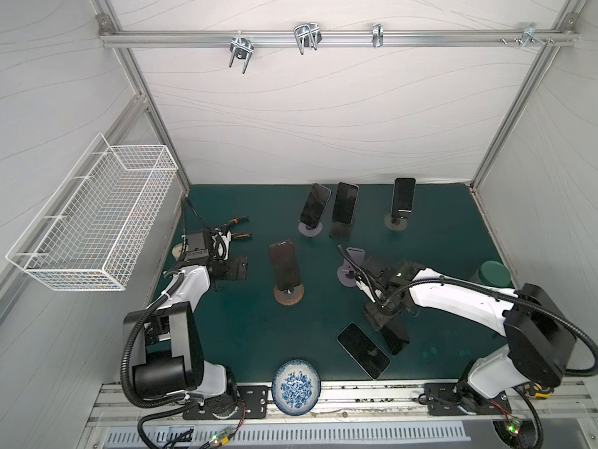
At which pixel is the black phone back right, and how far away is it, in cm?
(402, 184), 103.4 cm
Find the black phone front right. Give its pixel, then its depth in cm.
(351, 337), 84.9 cm
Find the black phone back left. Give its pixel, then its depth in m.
(318, 199), 1.011 m
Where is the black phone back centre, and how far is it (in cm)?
(345, 206), 103.3 cm
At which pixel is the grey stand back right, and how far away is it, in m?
(394, 223), 1.129 m
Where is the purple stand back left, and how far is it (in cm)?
(306, 230), 110.6 cm
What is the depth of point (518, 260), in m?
1.047
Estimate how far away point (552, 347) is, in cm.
44.4
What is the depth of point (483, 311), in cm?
49.3
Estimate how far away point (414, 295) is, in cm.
58.8
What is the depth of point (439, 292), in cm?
55.6
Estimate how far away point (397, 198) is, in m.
1.043
